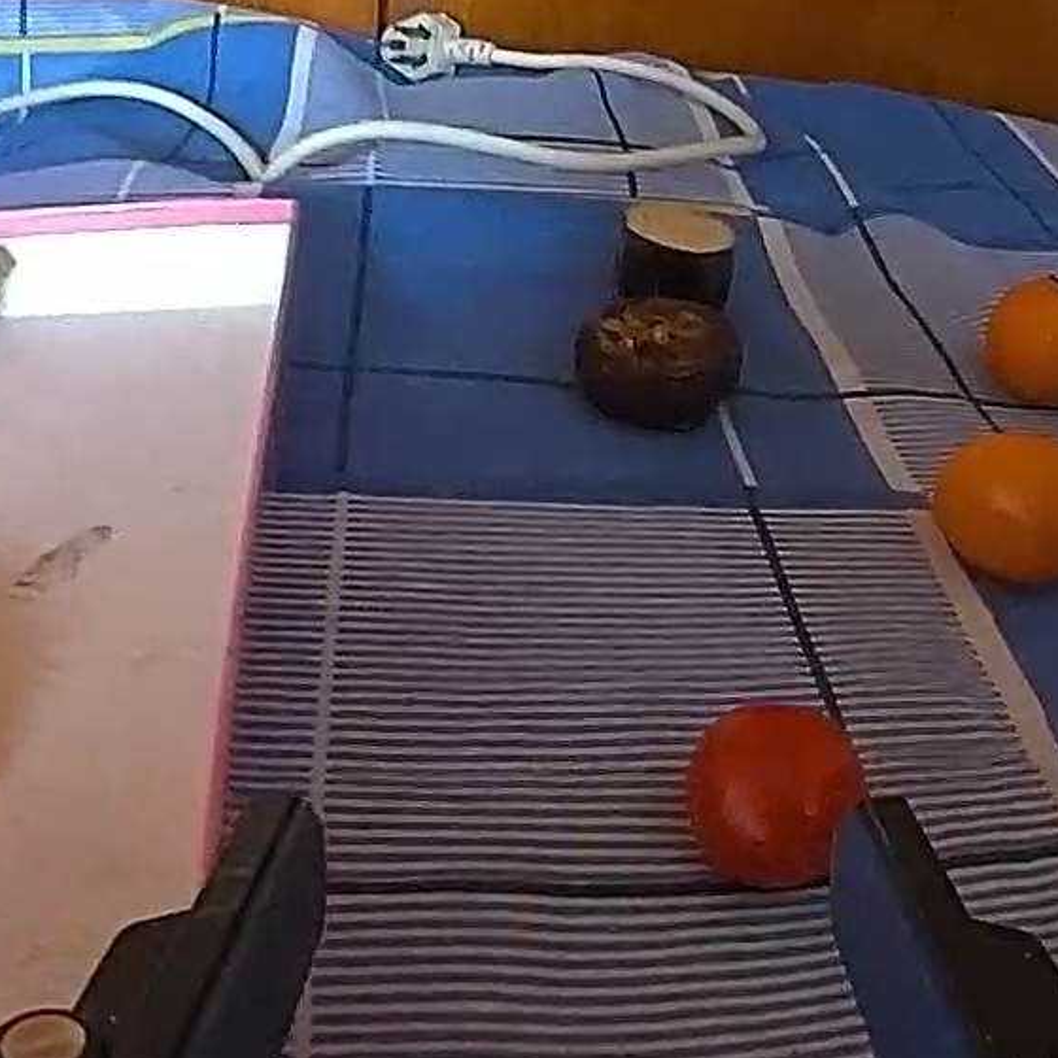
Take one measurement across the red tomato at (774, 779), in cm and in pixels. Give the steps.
Actual size ~ 3.0 cm
Edges: (774, 703), (774, 887)
Size in the image = 887 - 703 = 184 px
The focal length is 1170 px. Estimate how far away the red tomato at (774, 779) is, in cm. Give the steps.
Distance from the camera = focal length * actual size / size in the image = 1170 * 3.0 / 184 = 19.1 cm
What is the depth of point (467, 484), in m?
0.26
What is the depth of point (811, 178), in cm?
42.7
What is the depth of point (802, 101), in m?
0.50
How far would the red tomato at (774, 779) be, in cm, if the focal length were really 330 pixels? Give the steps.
Distance from the camera = focal length * actual size / size in the image = 330 * 3.0 / 184 = 5.4 cm
